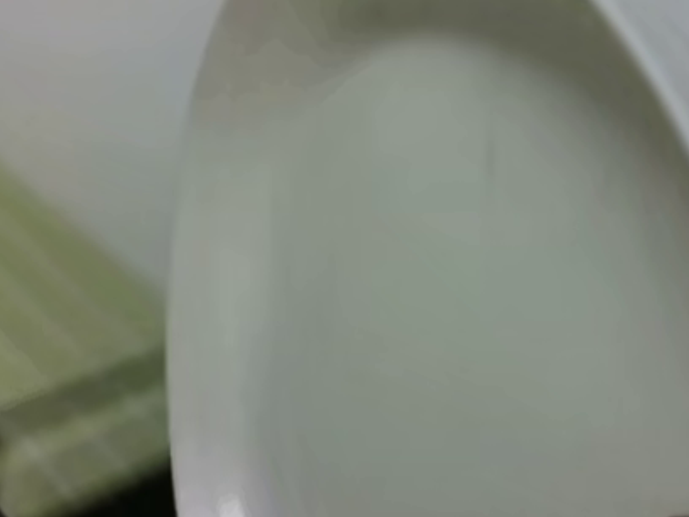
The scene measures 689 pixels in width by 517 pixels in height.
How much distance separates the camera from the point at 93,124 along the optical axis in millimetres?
665

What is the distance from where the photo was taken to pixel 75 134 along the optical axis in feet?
2.23

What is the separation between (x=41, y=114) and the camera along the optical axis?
69.7 cm

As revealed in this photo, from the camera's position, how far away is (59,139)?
2.271 feet

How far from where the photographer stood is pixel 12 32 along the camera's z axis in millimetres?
686

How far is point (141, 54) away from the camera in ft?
2.01

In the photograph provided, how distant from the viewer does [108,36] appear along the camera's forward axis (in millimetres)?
626
